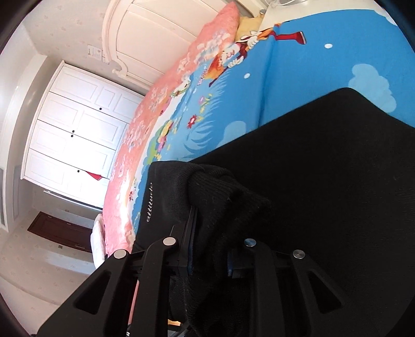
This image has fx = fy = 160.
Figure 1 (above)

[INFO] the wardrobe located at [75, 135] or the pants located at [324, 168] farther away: The wardrobe
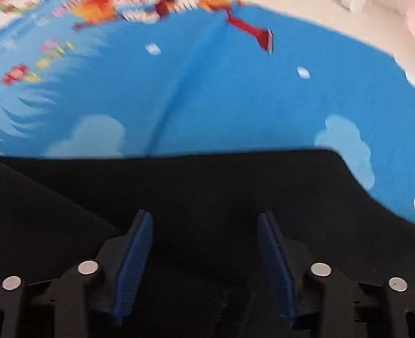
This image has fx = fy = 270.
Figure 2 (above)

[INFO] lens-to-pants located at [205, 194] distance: 13.7 centimetres
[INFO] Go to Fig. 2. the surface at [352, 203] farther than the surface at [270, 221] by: 3.2 centimetres
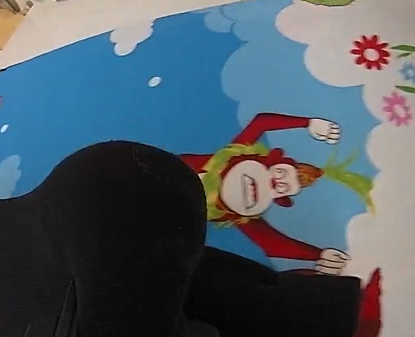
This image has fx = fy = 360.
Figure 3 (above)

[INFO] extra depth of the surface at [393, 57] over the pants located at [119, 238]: 17.4 centimetres
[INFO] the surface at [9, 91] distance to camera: 44.1 centimetres
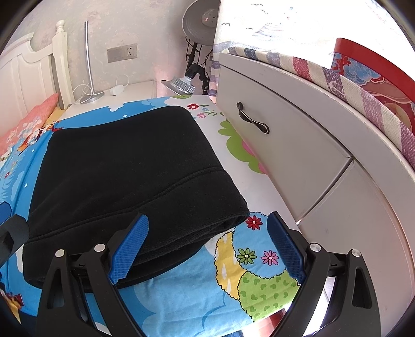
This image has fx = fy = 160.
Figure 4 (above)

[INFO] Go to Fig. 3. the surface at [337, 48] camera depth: 29.2 centimetres
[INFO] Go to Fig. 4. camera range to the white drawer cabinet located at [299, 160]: 20.3 centimetres
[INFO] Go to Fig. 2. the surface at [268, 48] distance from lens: 25.8 centimetres
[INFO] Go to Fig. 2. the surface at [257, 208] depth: 13.5 centimetres
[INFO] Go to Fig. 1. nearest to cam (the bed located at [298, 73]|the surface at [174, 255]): The surface at [174, 255]
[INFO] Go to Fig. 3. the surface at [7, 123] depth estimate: 40.0 centimetres
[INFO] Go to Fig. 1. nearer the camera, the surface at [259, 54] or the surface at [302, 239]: The surface at [302, 239]
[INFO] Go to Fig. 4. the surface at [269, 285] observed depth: 15.1 centimetres
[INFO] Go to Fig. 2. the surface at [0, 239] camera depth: 9.6 centimetres
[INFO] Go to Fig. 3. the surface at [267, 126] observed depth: 27.2 centimetres
